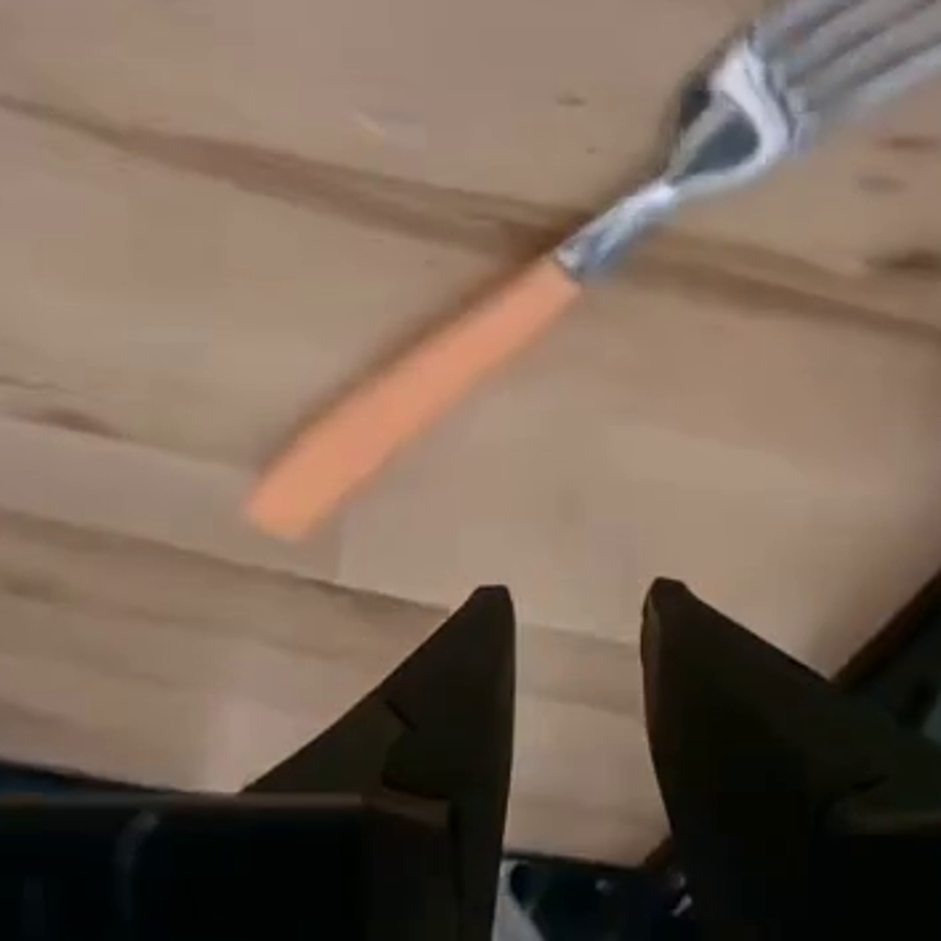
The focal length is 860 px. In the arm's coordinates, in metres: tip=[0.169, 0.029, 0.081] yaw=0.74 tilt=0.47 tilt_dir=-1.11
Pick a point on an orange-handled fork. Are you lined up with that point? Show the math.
Orange-handled fork: at (540, 301)
Going straight down, the gripper lands at: (622, 243)
Offset right in the picture ≈ -0.016 m
Offset up in the picture ≈ -0.014 m
Picture right, in the arm's axes = (cos(yaw), sin(yaw)) = (cos(0.74), sin(0.74)) = (0.738, 0.674)
Picture up, in the arm's axes = (-sin(yaw), cos(yaw)) = (-0.674, 0.738)
Move = offset right × picture right + offset up × picture up = -0.016 × (0.738, 0.674) + (-0.014) × (-0.674, 0.738) = (-0.002, -0.021) m
Target = tip + move = (0.169, 0.029) + (-0.002, -0.021) = (0.167, 0.008) m
Length of the move = √((-0.002)² + (-0.021)²) = 0.021 m
Lined up (within 0.02 m)? 0.021 ≥ 0.02, so no
